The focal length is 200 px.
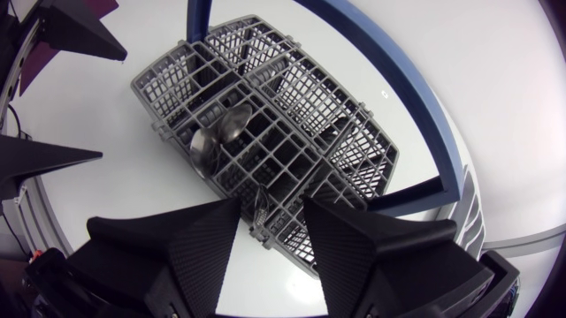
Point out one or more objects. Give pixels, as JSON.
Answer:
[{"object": "basket", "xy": [292, 98]}]

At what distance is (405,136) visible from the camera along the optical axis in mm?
361

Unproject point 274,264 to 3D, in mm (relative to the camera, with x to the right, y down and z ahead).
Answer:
(0, 148, 227)

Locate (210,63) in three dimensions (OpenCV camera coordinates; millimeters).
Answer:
(-53, -71, 151)

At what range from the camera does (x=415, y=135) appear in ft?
1.227

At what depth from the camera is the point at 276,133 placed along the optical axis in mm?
150

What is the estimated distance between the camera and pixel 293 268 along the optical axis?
230 millimetres

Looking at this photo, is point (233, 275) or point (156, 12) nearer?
point (233, 275)

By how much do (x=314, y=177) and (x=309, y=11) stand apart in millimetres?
447

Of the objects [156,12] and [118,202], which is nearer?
[118,202]

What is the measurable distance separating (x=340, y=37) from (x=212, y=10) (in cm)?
29.2

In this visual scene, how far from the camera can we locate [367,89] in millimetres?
368

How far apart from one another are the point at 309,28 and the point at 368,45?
0.391 metres

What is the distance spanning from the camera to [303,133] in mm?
151

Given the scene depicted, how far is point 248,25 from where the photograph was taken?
17.8cm

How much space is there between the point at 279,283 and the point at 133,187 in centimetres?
22.5

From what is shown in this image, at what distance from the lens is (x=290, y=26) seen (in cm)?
36.7
